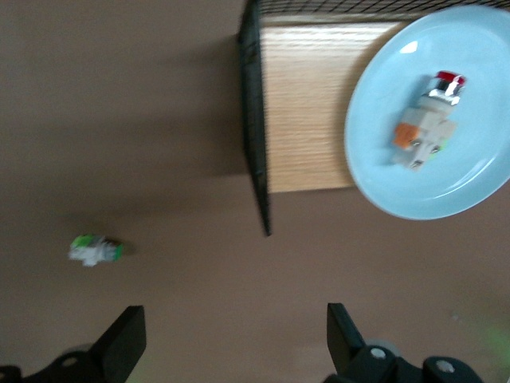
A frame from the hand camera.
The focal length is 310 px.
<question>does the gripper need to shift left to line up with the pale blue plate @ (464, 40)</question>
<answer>Nope.</answer>
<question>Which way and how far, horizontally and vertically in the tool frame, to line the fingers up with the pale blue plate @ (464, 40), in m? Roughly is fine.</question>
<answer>To center the pale blue plate @ (464, 40) on the tool axis, the gripper moves 0.19 m right and 0.18 m up.</answer>
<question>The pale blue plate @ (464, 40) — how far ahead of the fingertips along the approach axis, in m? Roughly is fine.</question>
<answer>The remaining forward travel before the fingers are even with the pale blue plate @ (464, 40) is 0.11 m.</answer>
